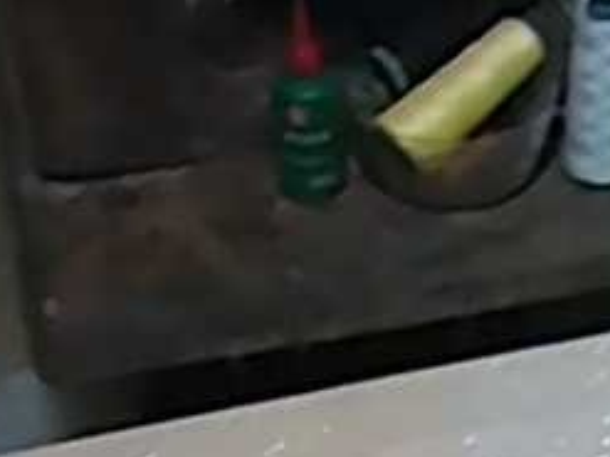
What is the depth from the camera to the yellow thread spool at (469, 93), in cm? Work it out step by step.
Edges: (397, 150), (542, 37)
Real size across the view ≈ 10.9 cm
Size in the image = √((542 - 397)² + (150 - 37)²) = 184 px
Focal length ≈ 1710 px
Depth = focal length · real size / size in the image = 1710 · 10.9 / 184 = 101.3 cm
